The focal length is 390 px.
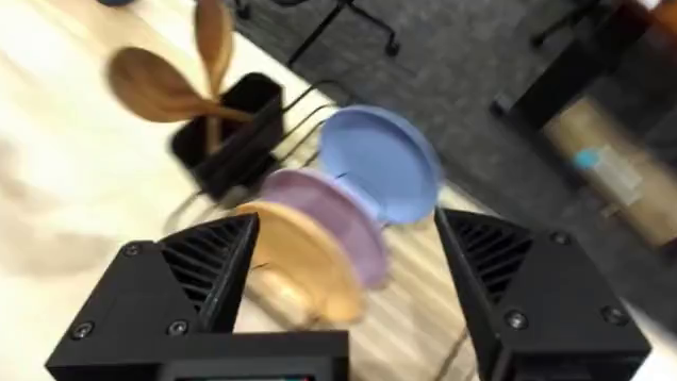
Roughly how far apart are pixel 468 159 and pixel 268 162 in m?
1.308

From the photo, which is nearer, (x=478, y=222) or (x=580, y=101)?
(x=478, y=222)

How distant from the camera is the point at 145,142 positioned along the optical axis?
56.9 cm

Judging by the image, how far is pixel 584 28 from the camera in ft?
6.927

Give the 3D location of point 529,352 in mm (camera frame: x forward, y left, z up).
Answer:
(101, -50, -42)

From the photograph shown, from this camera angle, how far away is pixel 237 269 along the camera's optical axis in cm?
15.7

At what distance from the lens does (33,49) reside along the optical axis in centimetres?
60.2

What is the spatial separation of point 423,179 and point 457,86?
152.4 centimetres

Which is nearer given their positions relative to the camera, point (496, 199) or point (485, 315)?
point (485, 315)

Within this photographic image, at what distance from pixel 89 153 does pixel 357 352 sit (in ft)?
1.500

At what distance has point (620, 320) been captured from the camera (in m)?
0.108

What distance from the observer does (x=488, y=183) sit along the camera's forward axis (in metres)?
1.651

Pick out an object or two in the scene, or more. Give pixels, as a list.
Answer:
- purple plate [329, 221]

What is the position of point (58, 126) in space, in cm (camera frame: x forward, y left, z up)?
(56.0, 40.2, 9.3)

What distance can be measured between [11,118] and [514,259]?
684 mm

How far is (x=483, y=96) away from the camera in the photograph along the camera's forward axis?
184.6 centimetres

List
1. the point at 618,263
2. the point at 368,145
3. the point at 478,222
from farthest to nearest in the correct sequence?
1. the point at 618,263
2. the point at 368,145
3. the point at 478,222

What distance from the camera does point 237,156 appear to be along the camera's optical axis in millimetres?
479
